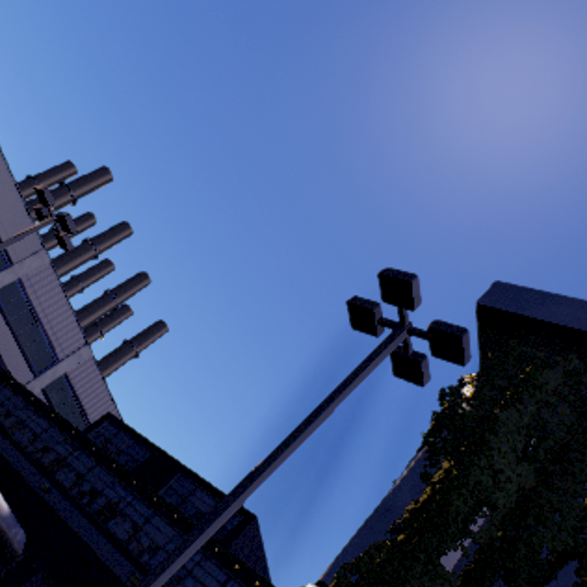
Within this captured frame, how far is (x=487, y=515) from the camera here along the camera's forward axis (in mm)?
7573

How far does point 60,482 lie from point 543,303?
19.7 metres

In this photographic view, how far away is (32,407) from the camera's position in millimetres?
26849

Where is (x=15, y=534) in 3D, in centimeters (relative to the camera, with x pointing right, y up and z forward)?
(-954, -812, 2009)

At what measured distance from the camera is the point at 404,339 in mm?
11226

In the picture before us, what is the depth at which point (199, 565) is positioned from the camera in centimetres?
1884

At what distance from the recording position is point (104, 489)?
22.1 meters

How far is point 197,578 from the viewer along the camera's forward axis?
18.5 m

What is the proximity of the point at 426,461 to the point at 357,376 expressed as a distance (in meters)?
2.25

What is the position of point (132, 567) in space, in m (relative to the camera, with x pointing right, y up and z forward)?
(-5.17, -8.57, 19.00)

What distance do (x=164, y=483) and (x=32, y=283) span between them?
63.5 feet

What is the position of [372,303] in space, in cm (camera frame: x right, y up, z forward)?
(146, -14, 1161)

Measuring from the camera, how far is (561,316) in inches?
370

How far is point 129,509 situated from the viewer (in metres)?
21.1

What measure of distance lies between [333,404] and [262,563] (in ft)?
56.3

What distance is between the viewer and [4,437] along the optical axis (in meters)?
25.3
